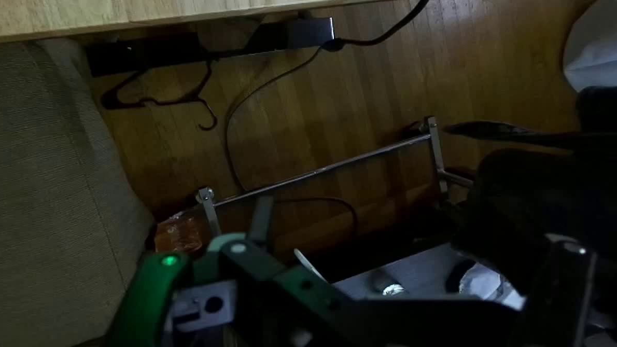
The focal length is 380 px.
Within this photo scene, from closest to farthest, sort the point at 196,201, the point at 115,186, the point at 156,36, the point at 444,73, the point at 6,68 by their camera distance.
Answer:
the point at 6,68 < the point at 115,186 < the point at 156,36 < the point at 196,201 < the point at 444,73

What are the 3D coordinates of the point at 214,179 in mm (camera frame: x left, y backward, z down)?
(285, -1148, 19)

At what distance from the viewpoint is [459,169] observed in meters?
1.235

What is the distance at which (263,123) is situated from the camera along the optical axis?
3.783ft

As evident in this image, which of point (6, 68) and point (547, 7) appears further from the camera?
point (547, 7)

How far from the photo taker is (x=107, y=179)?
78.4cm

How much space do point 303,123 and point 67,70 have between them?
64.8 cm

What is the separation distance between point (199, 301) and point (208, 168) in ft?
3.494

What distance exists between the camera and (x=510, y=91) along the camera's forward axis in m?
1.358

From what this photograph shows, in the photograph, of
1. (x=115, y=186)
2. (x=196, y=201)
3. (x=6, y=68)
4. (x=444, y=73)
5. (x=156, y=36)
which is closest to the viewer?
(x=6, y=68)

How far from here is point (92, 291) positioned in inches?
26.48

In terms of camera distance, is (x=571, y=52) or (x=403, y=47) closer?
(x=403, y=47)

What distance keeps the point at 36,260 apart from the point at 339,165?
801mm

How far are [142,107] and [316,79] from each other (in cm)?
51.3

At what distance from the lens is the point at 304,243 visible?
1.258m

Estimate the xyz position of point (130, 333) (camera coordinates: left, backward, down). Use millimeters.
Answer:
(39, -82, 35)

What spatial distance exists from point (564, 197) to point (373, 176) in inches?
28.95

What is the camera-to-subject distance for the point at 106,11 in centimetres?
45.5

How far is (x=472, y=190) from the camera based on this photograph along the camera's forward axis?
0.752m

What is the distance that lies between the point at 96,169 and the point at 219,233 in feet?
1.380

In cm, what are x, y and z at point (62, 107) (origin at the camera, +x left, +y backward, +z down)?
(41.2, -63.2, -11.1)

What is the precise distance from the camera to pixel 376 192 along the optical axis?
4.210 feet

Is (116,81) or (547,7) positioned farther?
(547,7)
